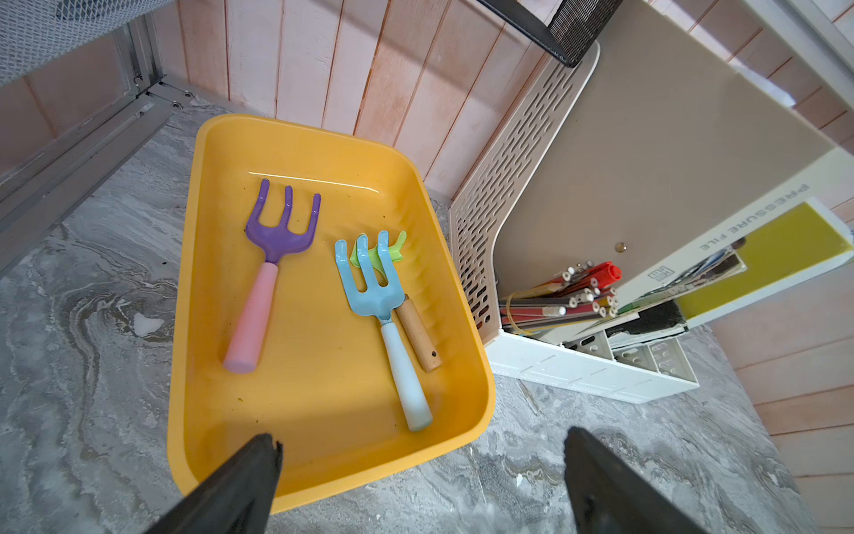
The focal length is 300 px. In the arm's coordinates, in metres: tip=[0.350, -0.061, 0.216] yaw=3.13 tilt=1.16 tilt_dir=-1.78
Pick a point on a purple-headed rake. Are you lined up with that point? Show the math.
Purple-headed rake: at (272, 258)
Going straight down, the gripper lands at: (335, 481)
Offset right in the picture ≈ -0.086 m
Offset up in the picture ≈ 0.184 m
Picture right, in the arm's axes = (cos(yaw), sin(yaw)) = (cos(3.13), sin(3.13)) = (-1.000, 0.012)
Picture up, in the arm's axes = (-sin(yaw), cos(yaw)) = (-0.012, -1.000)
Move = offset right · picture right + offset up · picture up = -0.086 · (-1.000, 0.012) + 0.184 · (-0.012, -1.000) = (0.084, -0.185) m
New position = tip + move = (0.350, -0.061) + (0.084, -0.185) = (0.434, -0.246) m
Length of the move = √(0.084² + (-0.185)²) = 0.203 m
Lined up (within 0.02 m)? 0.203 ≥ 0.02, so no
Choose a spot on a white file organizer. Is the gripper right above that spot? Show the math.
White file organizer: at (508, 185)
Going straight down, the gripper lands at: (335, 481)
Offset right in the picture ≈ 0.145 m
Offset up in the picture ≈ 0.276 m
Picture right, in the arm's axes = (cos(yaw), sin(yaw)) = (cos(3.13), sin(3.13)) = (-1.000, 0.012)
Picture up, in the arm's axes = (-sin(yaw), cos(yaw)) = (-0.012, -1.000)
Move = offset right · picture right + offset up · picture up = 0.145 · (-1.000, 0.012) + 0.276 · (-0.012, -1.000) = (-0.148, -0.274) m
New position = tip + move = (0.350, -0.061) + (-0.148, -0.274) = (0.202, -0.335) m
Length of the move = √((-0.148)² + (-0.274)²) = 0.311 m
Lined up (within 0.02 m)? 0.311 ≥ 0.02, so no
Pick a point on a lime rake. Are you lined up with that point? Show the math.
Lime rake: at (418, 330)
Going straight down, the gripper lands at: (335, 481)
Offset right in the picture ≈ 0.076 m
Offset up in the picture ≈ 0.136 m
Picture right, in the arm's axes = (cos(yaw), sin(yaw)) = (cos(3.13), sin(3.13)) = (-1.000, 0.012)
Picture up, in the arm's axes = (-sin(yaw), cos(yaw)) = (-0.012, -1.000)
Move = offset right · picture right + offset up · picture up = 0.076 · (-1.000, 0.012) + 0.136 · (-0.012, -1.000) = (-0.078, -0.135) m
New position = tip + move = (0.350, -0.061) + (-0.078, -0.135) = (0.272, -0.196) m
Length of the move = √((-0.078)² + (-0.135)²) = 0.156 m
Lined up (within 0.02 m)? 0.156 ≥ 0.02, so no
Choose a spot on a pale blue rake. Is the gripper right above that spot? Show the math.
Pale blue rake: at (384, 318)
Going straight down, the gripper lands at: (335, 481)
Offset right in the picture ≈ 0.037 m
Offset up in the picture ≈ 0.144 m
Picture right, in the arm's axes = (cos(yaw), sin(yaw)) = (cos(3.13), sin(3.13)) = (-1.000, 0.012)
Picture up, in the arm's axes = (-sin(yaw), cos(yaw)) = (-0.012, -1.000)
Move = offset right · picture right + offset up · picture up = 0.037 · (-1.000, 0.012) + 0.144 · (-0.012, -1.000) = (-0.039, -0.144) m
New position = tip + move = (0.350, -0.061) + (-0.039, -0.144) = (0.311, -0.205) m
Length of the move = √((-0.039)² + (-0.144)²) = 0.149 m
Lined up (within 0.02 m)? 0.149 ≥ 0.02, so no
